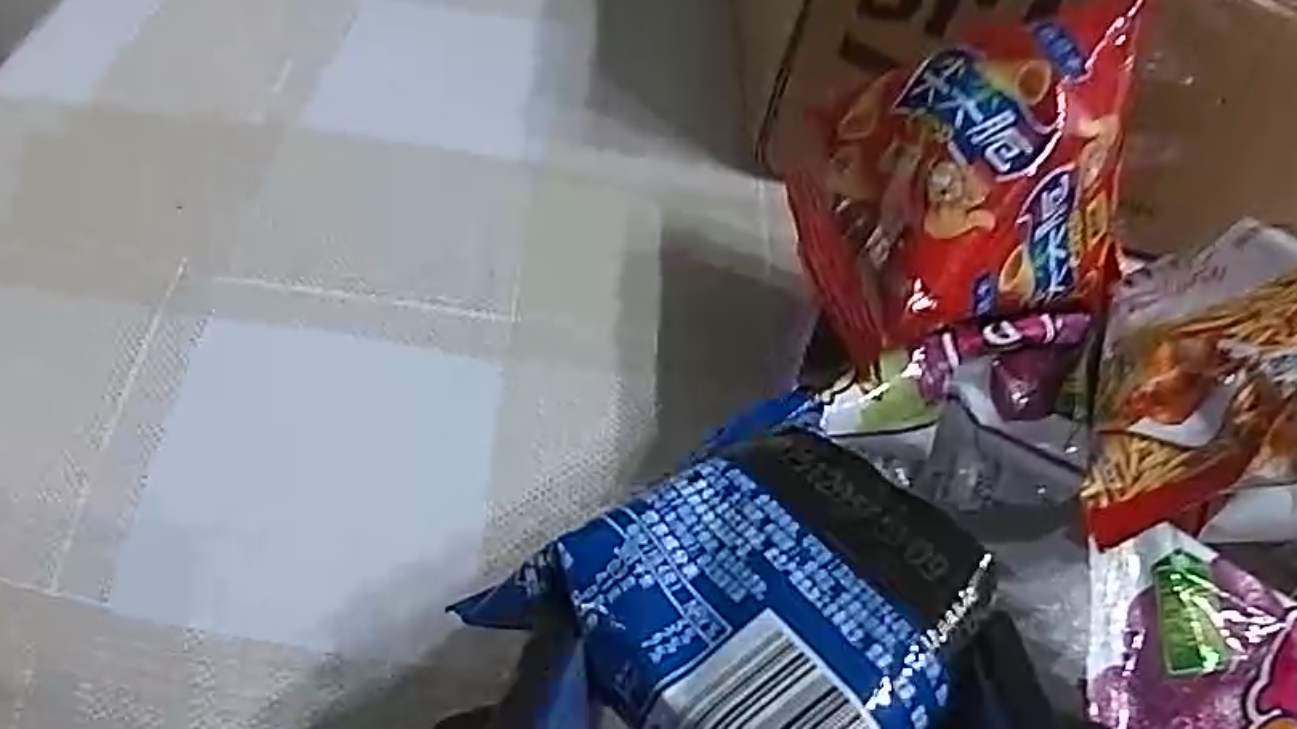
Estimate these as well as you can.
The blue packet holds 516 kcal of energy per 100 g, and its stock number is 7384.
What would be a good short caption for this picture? Colourful snack packets on a checked surface
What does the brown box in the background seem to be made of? It seems to be made of cardboard.
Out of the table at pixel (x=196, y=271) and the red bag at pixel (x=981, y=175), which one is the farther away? It's the table.
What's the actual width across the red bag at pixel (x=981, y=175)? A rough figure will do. Around 77 mm, I'd say.
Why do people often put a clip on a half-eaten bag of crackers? A clip keeps air and moisture out so the crackers stay crisp.
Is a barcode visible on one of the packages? Yes, it is.
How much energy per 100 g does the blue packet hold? It holds 516 kcal per 100 g.
